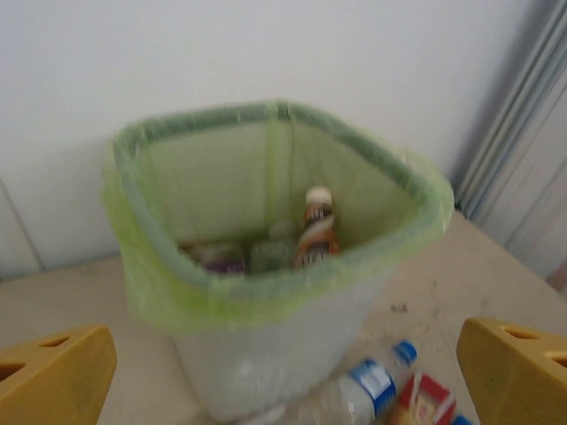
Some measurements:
> Who's closer to the camera, point (x=107, y=220) or point (x=444, y=204)?
Point (x=444, y=204).
> From where the camera sits, does point (x=431, y=49) lie nearer than point (x=376, y=179)? Write 1 for yes and 0 for no.
0
> Would you say point (x=540, y=320) or point (x=477, y=83) is farther from the camera?
Point (x=477, y=83).
> What distance separates point (x=81, y=226) from the camera? Roughly is fine.
Around 57 centimetres.
> how far point (x=107, y=220) from point (x=81, y=226)
Roughly is fine.
Around 4 centimetres.
